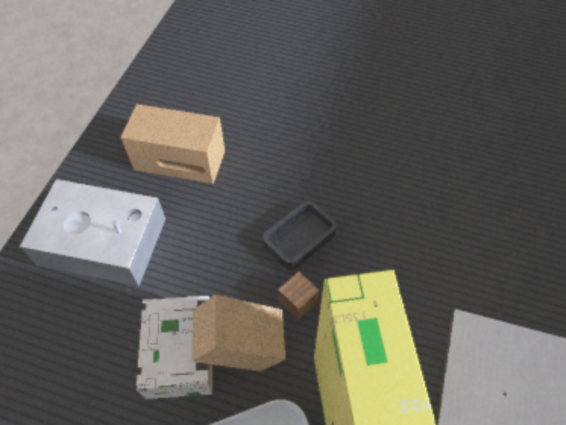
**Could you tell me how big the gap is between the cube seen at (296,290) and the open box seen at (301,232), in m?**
0.02

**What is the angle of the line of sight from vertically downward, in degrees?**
33

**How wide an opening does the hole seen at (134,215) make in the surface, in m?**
0.02

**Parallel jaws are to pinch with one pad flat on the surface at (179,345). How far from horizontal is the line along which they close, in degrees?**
90

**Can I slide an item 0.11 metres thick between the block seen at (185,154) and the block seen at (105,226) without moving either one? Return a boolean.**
false

